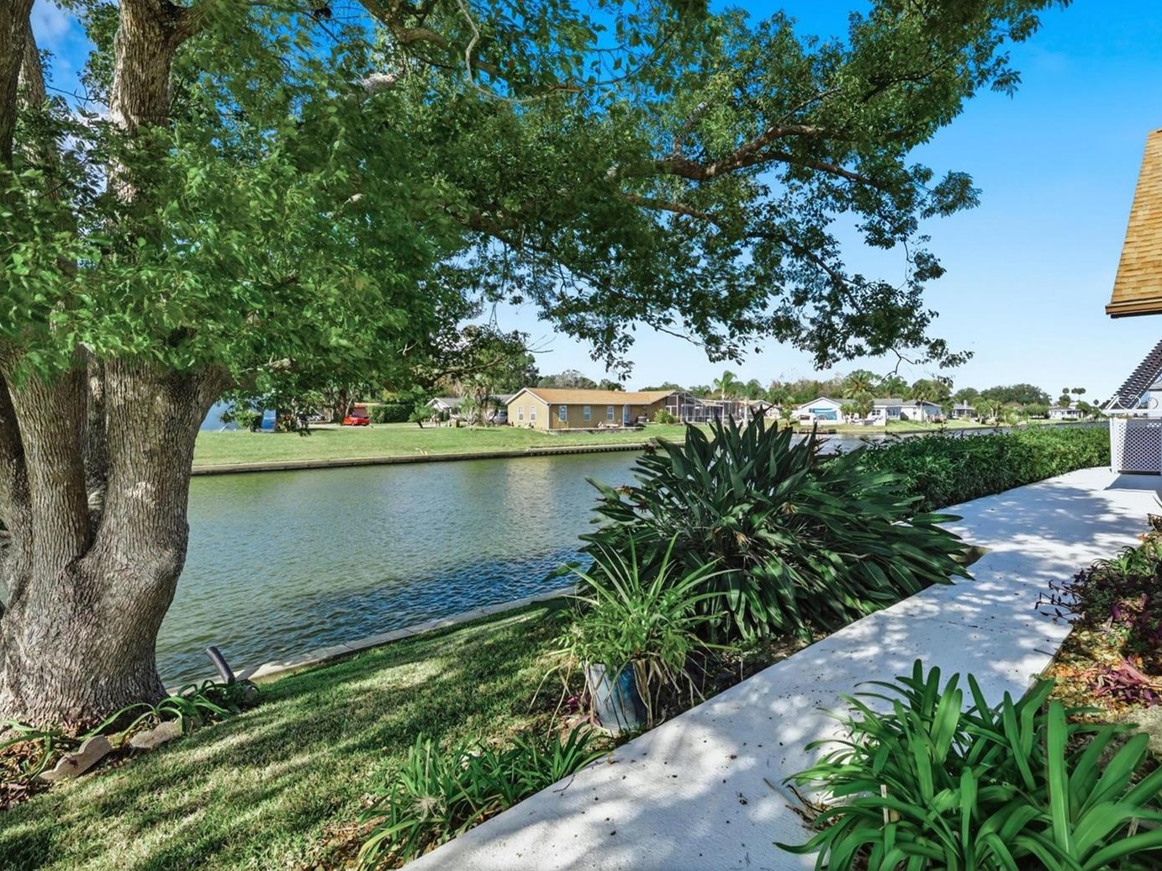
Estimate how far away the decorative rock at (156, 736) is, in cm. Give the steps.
Opposite edges: (129, 747), (183, 724)
Real size ≈ 32.3 cm
Size in the image = √((183 - 129)² + (747 - 724)²) = 59 px
Focal length ≈ 630 px
Depth = focal length × real size / size in the image = 630 × 32.3 / 59 = 344.9 cm
